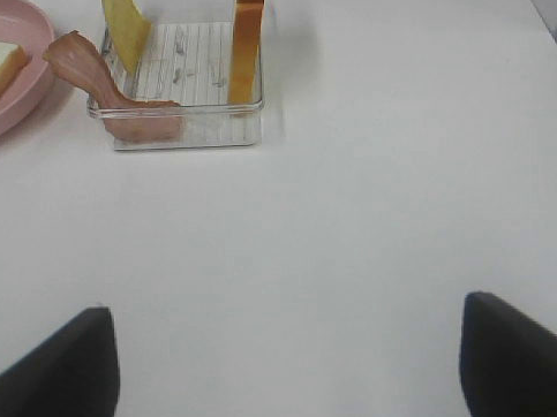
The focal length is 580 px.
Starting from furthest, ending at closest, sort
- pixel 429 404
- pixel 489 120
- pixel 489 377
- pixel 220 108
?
pixel 489 120 > pixel 220 108 > pixel 429 404 > pixel 489 377

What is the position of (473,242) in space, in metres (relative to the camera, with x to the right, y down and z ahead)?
(0.137, 0.024, 0.407)

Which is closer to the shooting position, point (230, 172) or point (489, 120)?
point (230, 172)

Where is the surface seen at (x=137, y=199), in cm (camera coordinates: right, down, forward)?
(-10.5, -0.7, 43.2)

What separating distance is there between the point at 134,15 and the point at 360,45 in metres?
0.212

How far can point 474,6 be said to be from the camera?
1.891 ft

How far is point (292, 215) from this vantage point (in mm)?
422

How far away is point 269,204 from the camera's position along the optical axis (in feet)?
1.404

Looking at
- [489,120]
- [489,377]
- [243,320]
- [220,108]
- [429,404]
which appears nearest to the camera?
[489,377]

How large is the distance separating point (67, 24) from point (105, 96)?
176 mm

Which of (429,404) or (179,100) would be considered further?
(179,100)

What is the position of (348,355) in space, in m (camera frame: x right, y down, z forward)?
(0.043, 0.090, 0.358)

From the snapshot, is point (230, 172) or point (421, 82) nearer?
point (230, 172)

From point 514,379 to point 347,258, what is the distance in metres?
0.301

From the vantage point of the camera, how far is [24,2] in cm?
53.0

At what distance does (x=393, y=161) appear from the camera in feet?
1.485

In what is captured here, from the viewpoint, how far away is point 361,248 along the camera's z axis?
0.405 metres

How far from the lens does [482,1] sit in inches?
22.84

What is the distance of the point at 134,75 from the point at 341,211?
0.756 feet

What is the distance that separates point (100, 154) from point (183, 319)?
0.164 meters

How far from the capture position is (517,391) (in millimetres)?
98

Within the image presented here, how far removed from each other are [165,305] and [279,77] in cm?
23.8

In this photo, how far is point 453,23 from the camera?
0.560m
